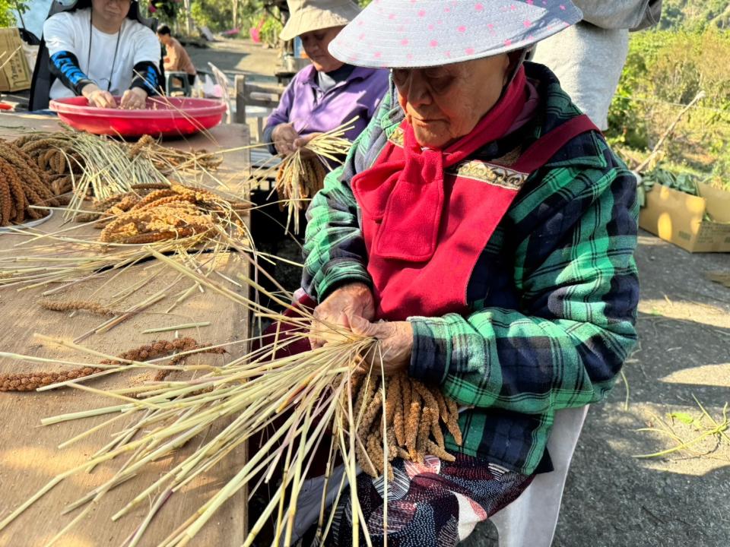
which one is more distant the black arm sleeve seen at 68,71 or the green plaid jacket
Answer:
The black arm sleeve.
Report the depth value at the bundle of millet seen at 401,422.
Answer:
About 122 cm.
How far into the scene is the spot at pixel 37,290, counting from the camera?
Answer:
About 131 cm.
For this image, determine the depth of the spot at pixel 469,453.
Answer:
About 124 cm.
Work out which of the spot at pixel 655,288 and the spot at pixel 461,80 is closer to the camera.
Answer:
The spot at pixel 461,80.
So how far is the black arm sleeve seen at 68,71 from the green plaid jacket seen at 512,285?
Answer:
About 191 cm.
